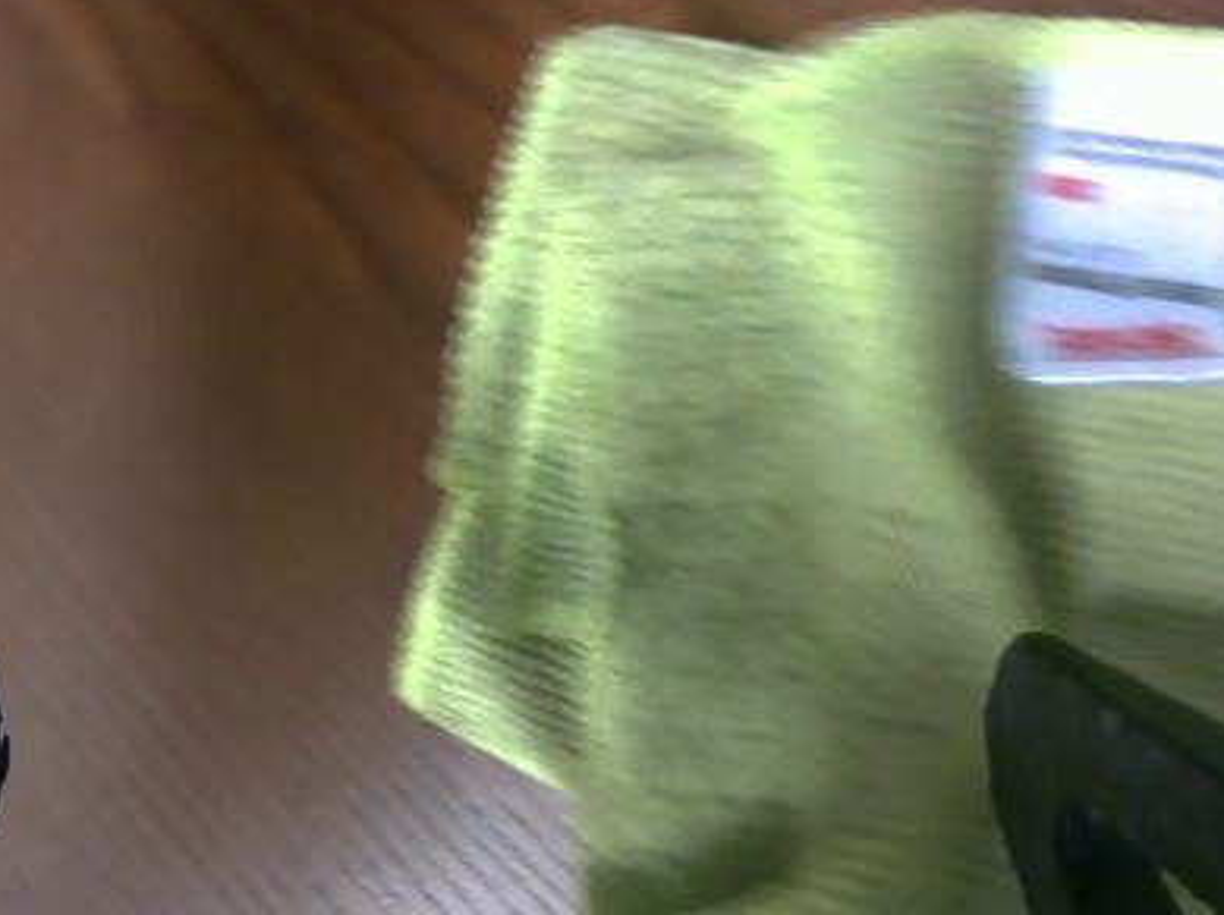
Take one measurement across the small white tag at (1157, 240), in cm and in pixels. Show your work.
Actual span ≈ 4.0 cm
Edges: (1157, 70), (1157, 382)
Span in the image = 382 - 70 = 312 px
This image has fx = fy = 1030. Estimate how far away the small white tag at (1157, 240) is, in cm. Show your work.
Distance from the camera = focal length * actual span / span in the image = 1030 * 4.0 / 312 = 13.2 cm
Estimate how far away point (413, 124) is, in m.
0.184
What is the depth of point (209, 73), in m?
0.204
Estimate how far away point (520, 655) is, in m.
0.141
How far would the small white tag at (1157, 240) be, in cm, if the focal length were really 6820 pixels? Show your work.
Distance from the camera = focal length * actual span / span in the image = 6820 * 4.0 / 312 = 87.4 cm
